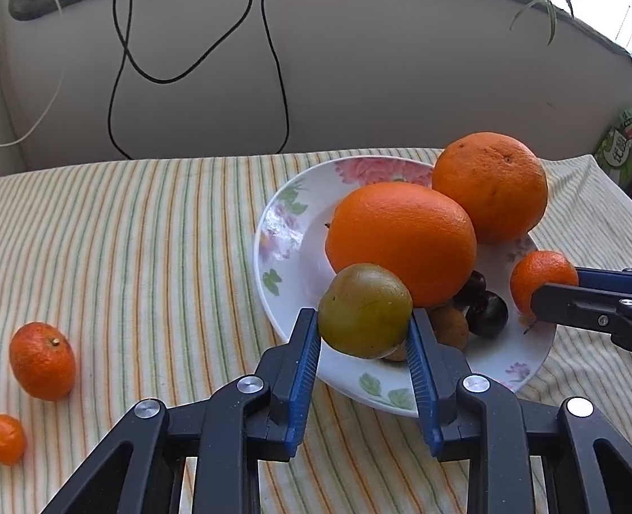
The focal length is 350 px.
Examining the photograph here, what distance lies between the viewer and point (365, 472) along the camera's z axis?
0.133m

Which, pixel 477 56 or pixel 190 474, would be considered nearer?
pixel 190 474

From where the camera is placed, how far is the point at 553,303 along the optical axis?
13.1 centimetres

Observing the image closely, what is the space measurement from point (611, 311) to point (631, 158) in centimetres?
74.7

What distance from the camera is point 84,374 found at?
0.471 feet

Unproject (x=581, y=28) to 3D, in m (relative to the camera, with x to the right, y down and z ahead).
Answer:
(0.437, -0.384, 0.359)

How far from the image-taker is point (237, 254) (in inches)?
8.03

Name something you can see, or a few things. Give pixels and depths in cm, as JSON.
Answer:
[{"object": "green fruit", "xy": [365, 311], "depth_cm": 9.7}, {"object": "plate", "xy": [280, 226], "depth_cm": 18.5}]

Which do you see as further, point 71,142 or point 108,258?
point 71,142

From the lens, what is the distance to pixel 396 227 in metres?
0.145

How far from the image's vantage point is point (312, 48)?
36.9 cm

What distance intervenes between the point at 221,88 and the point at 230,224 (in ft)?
0.842

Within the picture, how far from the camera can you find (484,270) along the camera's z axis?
0.660 feet

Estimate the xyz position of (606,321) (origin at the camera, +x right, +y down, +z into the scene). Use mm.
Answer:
(116, 29, 103)

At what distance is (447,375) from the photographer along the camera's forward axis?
77 millimetres

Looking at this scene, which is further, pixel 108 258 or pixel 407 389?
pixel 108 258

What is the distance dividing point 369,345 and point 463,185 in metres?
0.113

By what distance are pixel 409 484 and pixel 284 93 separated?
0.429m
